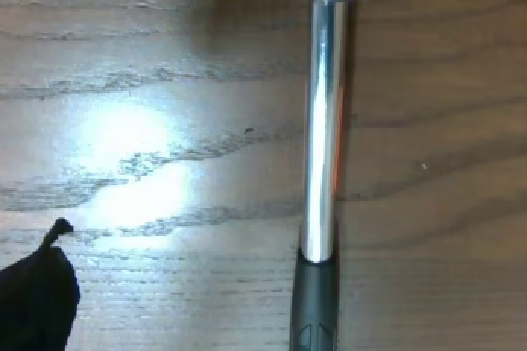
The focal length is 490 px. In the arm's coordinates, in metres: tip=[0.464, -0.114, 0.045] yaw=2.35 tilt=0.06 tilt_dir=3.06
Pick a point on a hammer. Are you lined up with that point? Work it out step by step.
Hammer: at (324, 96)
Where the gripper would land: (298, 153)
Gap right in the picture ≈ 0.007 m
Gap up in the picture ≈ 0.020 m
Picture right, in the arm's axes = (cos(yaw), sin(yaw)) = (cos(2.35), sin(2.35)) = (-0.703, 0.711)
Picture up, in the arm's axes = (-sin(yaw), cos(yaw)) = (-0.711, -0.703)
Move = gap right × picture right + gap up × picture up = 0.007 × (-0.703, 0.711) + 0.020 × (-0.711, -0.703) = (-0.019, -0.009) m
Target = tip + move = (0.464, -0.114) + (-0.019, -0.009) = (0.445, -0.123) m
Length of the move = √((-0.019)² + (-0.009)²) = 0.021 m
Lined up (within 0.02 m)? 0.021 ≥ 0.02, so no
